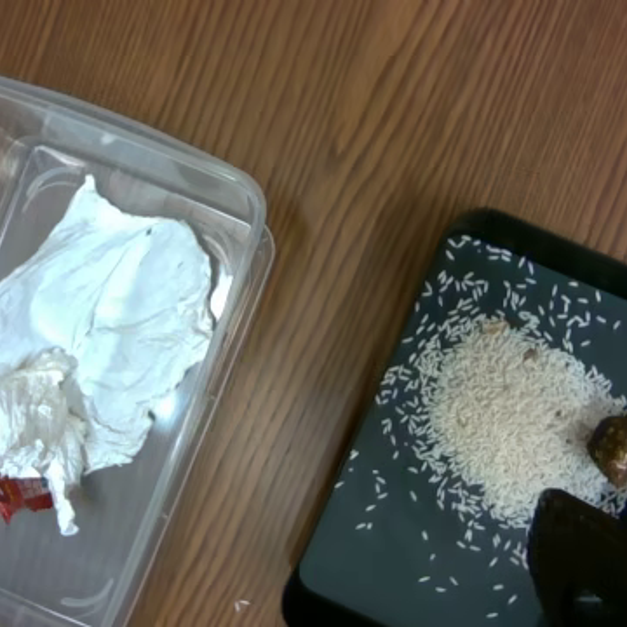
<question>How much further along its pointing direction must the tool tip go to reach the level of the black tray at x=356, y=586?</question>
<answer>0.19 m</answer>
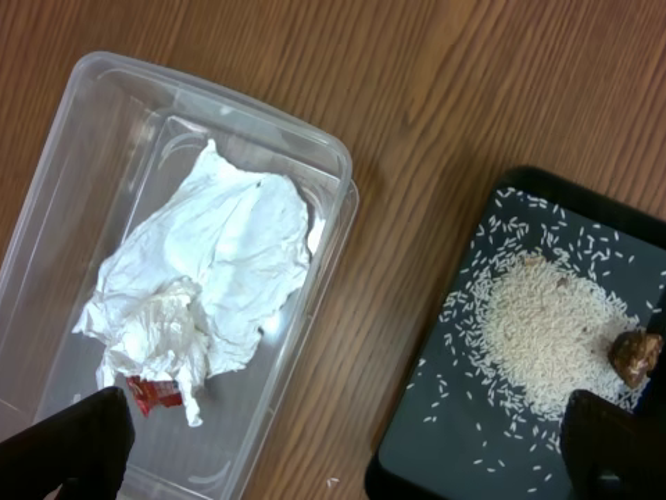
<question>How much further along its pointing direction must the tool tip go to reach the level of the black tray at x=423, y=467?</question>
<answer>0.19 m</answer>
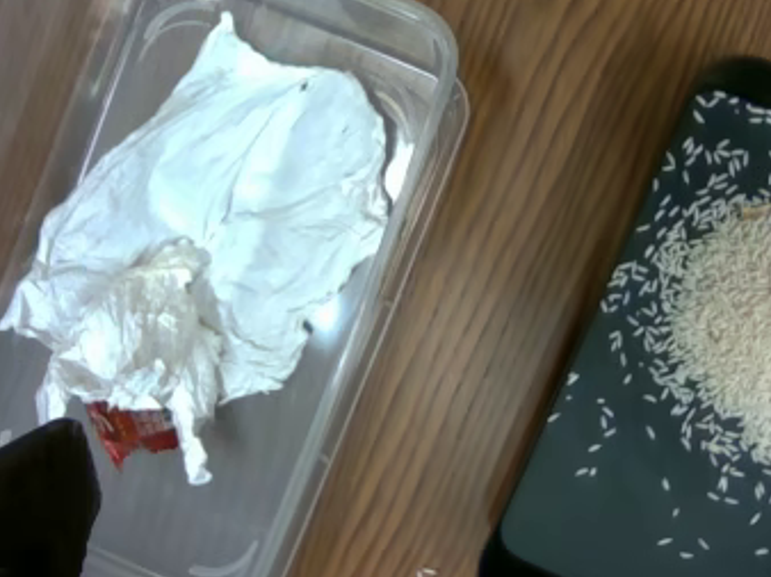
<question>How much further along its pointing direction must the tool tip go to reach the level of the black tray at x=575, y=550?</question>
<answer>0.19 m</answer>
